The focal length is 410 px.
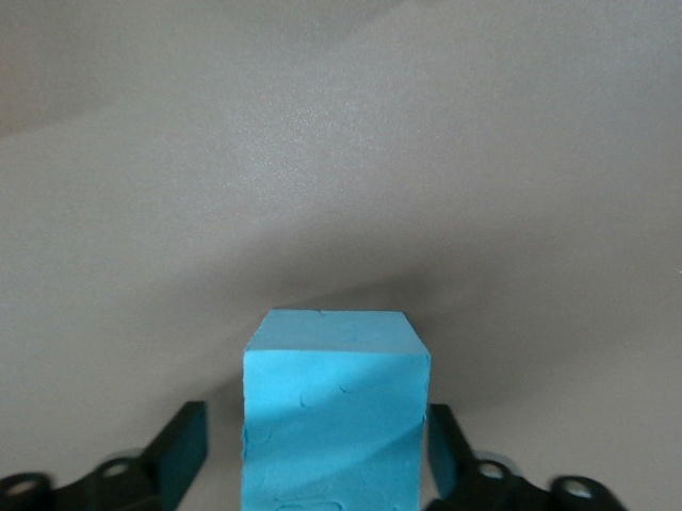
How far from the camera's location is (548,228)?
0.189 metres

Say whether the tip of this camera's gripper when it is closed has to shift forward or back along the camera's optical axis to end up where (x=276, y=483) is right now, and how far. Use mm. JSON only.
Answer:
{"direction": "back", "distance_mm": 30}

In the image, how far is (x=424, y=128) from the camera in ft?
0.593

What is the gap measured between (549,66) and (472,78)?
0.114 feet

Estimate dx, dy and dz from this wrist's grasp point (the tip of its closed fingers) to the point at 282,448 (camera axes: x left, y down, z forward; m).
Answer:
(0.010, -0.001, -0.031)

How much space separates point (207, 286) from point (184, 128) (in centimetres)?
6.9

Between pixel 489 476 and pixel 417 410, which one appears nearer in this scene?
pixel 489 476

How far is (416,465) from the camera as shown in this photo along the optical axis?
13.6cm

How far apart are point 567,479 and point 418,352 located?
0.051 meters

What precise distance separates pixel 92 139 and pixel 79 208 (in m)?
0.030

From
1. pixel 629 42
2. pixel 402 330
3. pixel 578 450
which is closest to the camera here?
pixel 402 330

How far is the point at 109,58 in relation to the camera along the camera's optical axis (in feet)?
0.562

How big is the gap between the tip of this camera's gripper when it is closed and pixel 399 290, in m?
0.065

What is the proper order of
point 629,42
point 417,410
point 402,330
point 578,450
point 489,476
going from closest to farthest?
point 489,476, point 417,410, point 402,330, point 629,42, point 578,450

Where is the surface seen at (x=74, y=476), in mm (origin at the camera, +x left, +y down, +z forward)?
(127, 102, 193)

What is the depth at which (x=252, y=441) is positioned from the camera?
132mm

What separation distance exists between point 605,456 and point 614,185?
134 mm

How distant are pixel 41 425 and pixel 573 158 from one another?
0.895 ft

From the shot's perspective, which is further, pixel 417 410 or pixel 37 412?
pixel 37 412

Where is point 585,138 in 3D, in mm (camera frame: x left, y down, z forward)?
(-109, -55, 185)

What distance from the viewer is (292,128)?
0.178 metres

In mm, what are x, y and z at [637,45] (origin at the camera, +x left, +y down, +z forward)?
(-129, -95, 181)

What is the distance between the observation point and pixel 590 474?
0.205m

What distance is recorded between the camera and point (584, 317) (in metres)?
0.195

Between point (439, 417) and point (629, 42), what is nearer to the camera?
point (439, 417)

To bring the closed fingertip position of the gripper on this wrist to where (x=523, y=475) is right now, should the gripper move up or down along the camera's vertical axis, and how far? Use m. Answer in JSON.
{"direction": "down", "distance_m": 0.045}

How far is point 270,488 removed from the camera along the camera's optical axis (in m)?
0.134
